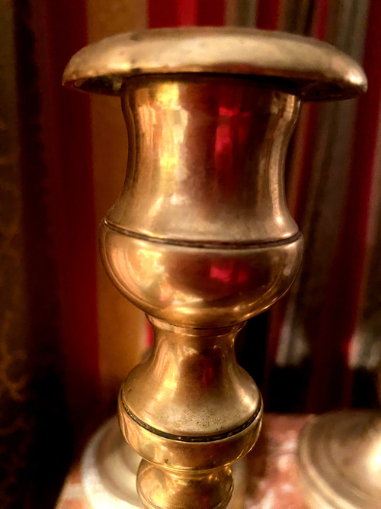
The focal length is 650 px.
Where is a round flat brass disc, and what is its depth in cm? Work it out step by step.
Location: (218, 56)
Endpoints: (74, 56), (362, 70)
Span in the image = sqrt((362 - 74)**2 + (70 - 56)**2) = 288 px
Real span ~ 4.6 cm
Distance from the camera = focal length * real span / span in the image = 650 * 4.6 / 288 = 10.4 cm
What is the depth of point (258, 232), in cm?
11.3
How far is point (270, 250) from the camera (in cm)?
11.3
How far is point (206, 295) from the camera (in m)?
0.112
